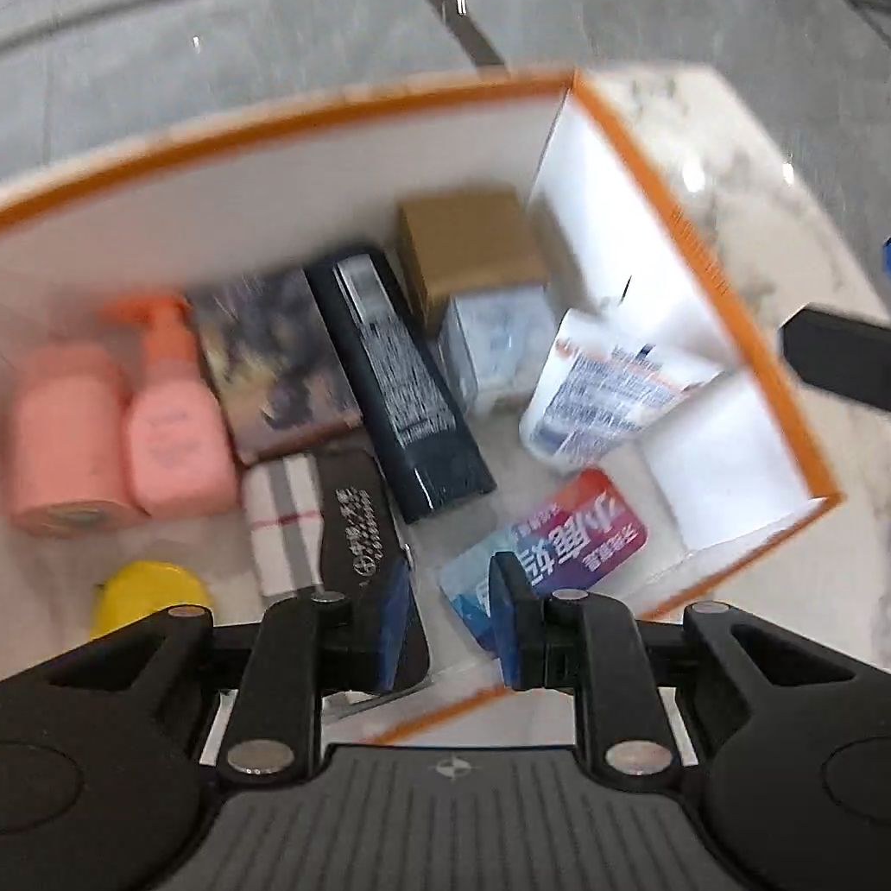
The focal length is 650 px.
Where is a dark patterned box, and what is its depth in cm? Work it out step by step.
Pixel: (277, 367)
Edge pixels: (210, 383), (331, 337)
Span in pixels = √((331 − 210)² + (383 − 337)²) = 129 px
Real span ≈ 5.0 cm
Depth = focal length × real span ÷ span in pixels = 650 × 5.0 ÷ 129 = 25.2 cm
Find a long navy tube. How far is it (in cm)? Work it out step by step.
Pixel: (402, 393)
Edge pixels: (358, 395), (434, 363)
Span in pixels = √((434 − 358)² + (395 − 363)²) = 82 px
Real span ≈ 3.1 cm
Depth = focal length × real span ÷ span in pixels = 650 × 3.1 ÷ 82 = 24.6 cm
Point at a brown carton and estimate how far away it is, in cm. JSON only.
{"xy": [467, 242], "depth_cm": 24.7}
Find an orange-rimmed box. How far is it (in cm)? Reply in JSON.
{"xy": [693, 249], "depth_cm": 20.7}
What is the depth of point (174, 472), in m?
0.21
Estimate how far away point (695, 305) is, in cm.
21.6
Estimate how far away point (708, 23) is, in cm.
120.3
